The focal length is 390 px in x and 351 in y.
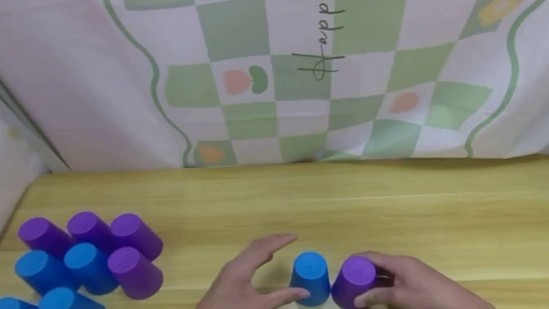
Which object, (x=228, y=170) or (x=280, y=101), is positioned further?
(x=228, y=170)

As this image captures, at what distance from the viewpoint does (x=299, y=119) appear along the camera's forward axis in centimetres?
63.8

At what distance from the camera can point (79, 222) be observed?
583mm

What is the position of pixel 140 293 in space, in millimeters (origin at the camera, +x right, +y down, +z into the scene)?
(-194, 223, 555)

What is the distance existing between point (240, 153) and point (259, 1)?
31.6cm

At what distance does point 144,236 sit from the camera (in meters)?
0.59

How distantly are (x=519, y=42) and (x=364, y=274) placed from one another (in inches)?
15.79

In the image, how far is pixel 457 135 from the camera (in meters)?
0.63

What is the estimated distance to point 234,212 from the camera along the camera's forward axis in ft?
2.21

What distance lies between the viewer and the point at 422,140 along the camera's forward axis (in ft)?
2.17

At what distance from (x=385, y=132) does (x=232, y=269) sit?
0.39 m

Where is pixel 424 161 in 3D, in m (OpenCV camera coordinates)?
(0.283, 0.015, 0.727)

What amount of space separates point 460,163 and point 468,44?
260 millimetres

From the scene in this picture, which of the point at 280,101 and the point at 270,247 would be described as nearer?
the point at 270,247

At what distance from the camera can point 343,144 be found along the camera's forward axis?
71.2cm

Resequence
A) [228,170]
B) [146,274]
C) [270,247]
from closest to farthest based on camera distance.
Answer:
1. [270,247]
2. [146,274]
3. [228,170]

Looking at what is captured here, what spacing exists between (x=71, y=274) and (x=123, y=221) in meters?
0.10

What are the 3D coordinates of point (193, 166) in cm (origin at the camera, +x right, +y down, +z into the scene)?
(-16.1, 2.7, 77.8)

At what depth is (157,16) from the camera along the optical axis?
19.63 inches

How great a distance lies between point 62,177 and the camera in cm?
77.3

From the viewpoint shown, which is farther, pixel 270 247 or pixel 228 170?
pixel 228 170

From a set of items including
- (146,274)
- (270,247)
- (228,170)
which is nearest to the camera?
(270,247)

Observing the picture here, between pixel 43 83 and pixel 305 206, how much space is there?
1.509 ft
